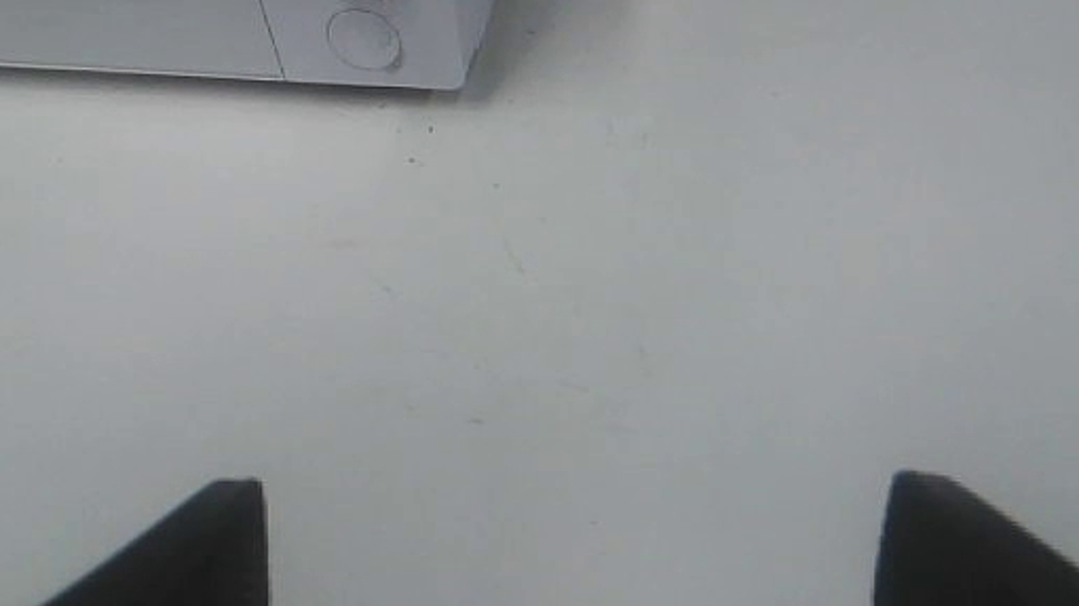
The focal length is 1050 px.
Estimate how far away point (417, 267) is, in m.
0.476
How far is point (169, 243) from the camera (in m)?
0.490
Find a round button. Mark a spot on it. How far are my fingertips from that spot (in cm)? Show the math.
Where the fingertips would meet: at (573, 551), depth ≈ 12.0 cm
Round button: at (364, 39), depth ≈ 50.8 cm
Ahead = object depth - fingertip depth = 50.8 - 12.0 = 38.8 cm
Right of the fingertips ≈ -10.0 cm
Down from the fingertips ≈ -14.6 cm
Total distance = √(ahead² + right² + down²) = √(38.8² + (-10.0)² + (-14.6)²) = 42.6 cm
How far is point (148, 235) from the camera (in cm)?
49.3
